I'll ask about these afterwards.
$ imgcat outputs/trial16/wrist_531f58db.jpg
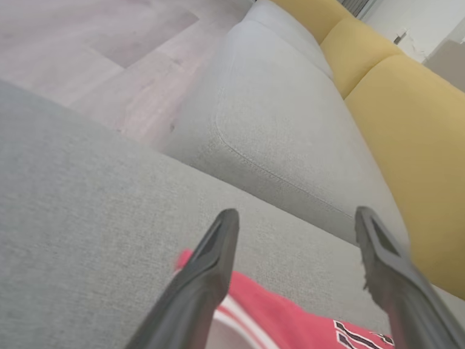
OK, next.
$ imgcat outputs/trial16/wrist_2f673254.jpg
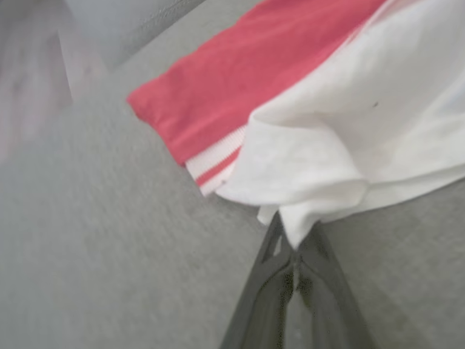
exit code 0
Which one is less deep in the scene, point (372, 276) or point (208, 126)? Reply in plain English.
Pretty sure it's point (372, 276).

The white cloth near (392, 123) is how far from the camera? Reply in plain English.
9.4 centimetres from the camera.

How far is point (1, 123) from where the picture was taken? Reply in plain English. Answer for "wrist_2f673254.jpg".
147.3 centimetres or so.

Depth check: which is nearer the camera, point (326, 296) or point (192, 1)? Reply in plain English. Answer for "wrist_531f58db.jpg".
That would be point (326, 296).

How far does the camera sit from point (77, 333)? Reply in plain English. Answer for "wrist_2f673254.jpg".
I'd say 13.1 centimetres.

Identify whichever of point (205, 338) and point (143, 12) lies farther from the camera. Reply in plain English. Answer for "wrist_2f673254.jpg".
Point (143, 12), by depth.

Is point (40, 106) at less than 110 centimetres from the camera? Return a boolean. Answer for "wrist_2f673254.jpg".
False

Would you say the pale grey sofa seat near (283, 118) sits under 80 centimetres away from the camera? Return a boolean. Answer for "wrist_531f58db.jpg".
True

